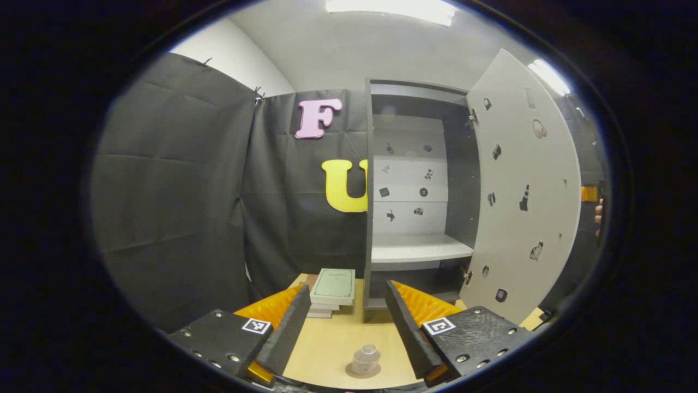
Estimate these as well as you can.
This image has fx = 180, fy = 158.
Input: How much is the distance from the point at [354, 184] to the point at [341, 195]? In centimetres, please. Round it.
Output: Best guess: 10 cm.
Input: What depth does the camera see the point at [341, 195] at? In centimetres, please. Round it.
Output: Depth: 96 cm.
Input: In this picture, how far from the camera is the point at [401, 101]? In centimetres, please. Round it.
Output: Somewhere near 55 cm.
